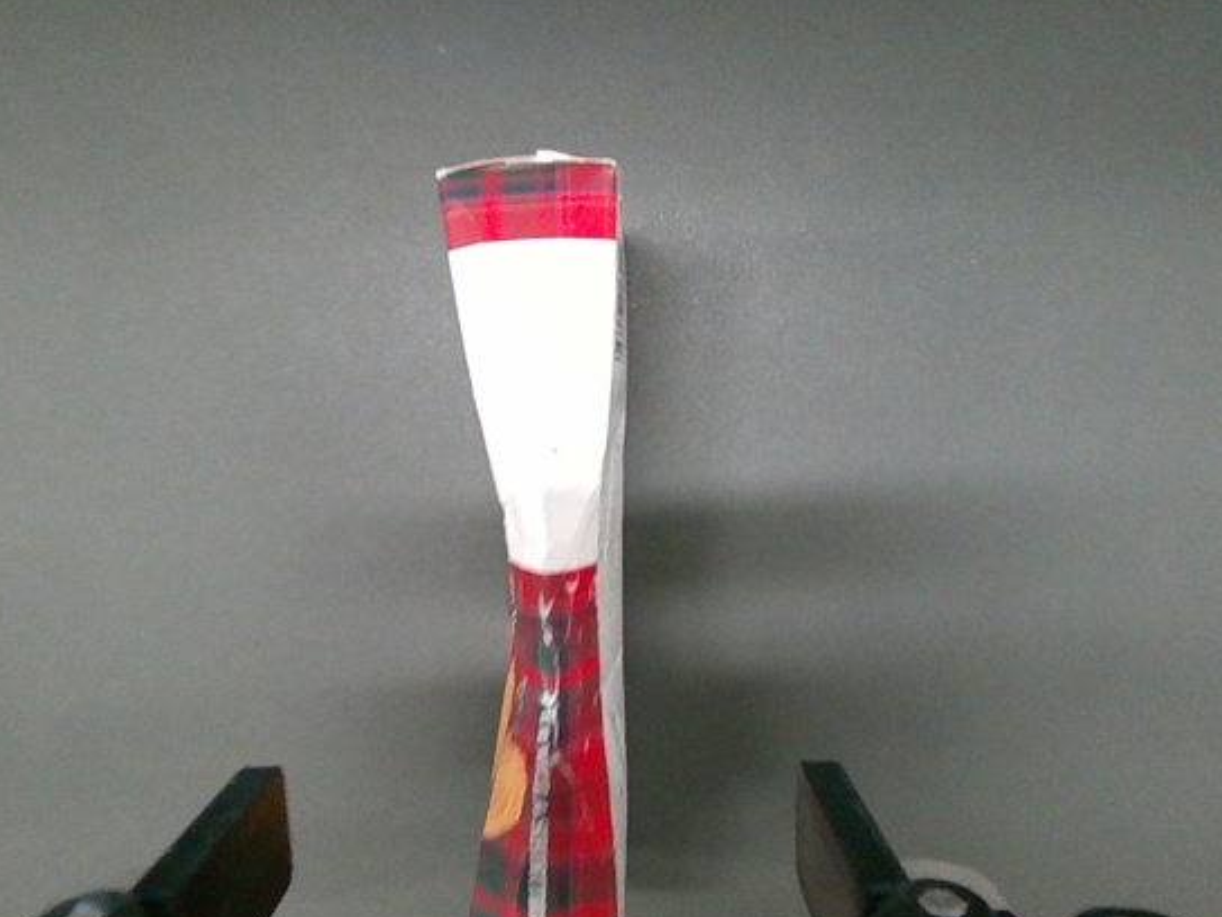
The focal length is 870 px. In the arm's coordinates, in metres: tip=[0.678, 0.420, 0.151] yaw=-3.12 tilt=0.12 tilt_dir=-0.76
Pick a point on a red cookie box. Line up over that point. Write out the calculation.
Red cookie box: at (542, 619)
Going straight down, the gripper lands at: (561, 704)
Offset right in the image: about -0.004 m
Offset up in the image: about 0.020 m
Image right, in the arm's axes = (cos(yaw), sin(yaw)) = (cos(-3.12), sin(-3.12)) = (-1.000, -0.022)
Image up, in the arm's axes = (-sin(yaw), cos(yaw)) = (0.022, -1.000)
Move = offset right * image right + offset up * image up = -0.004 * (-1.000, -0.022) + 0.020 * (0.022, -1.000) = (0.004, -0.020) m
Goal = tip + move = (0.678, 0.420) + (0.004, -0.020) = (0.682, 0.400) m
Distance to move = sqrt(0.004^2 + (-0.020)^2) = 0.02040 m
Already lined up (within 0.02 m)? 0.02040 >= 0.02, so no
